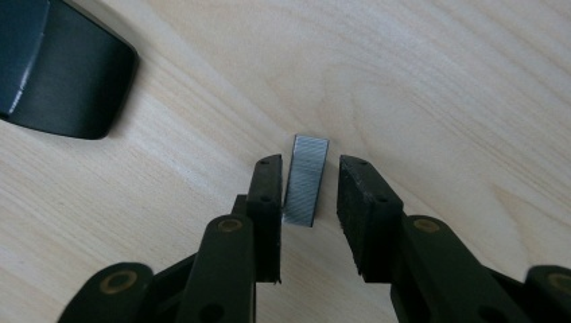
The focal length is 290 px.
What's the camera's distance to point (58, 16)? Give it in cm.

About 9.8 cm from the camera.

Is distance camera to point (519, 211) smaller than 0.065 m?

No.

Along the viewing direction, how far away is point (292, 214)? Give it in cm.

Point (292, 214) sits about 11.9 cm away.

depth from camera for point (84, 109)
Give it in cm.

I'd say 10.7 cm.

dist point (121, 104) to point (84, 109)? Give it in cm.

1.4 cm or so.

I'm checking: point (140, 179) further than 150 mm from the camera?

No.

